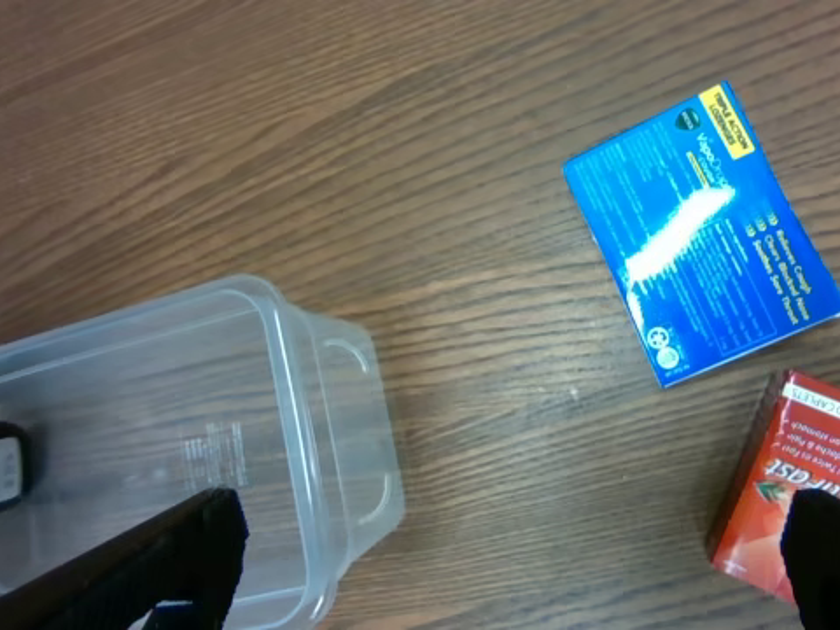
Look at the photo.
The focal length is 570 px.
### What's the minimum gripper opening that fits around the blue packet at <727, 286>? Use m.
My estimate is 0.077 m.

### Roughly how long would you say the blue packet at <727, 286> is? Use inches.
About 4.3 in.

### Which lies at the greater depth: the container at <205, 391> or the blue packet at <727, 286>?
The container, by depth.

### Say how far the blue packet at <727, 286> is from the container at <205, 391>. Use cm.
28.9 cm or so.

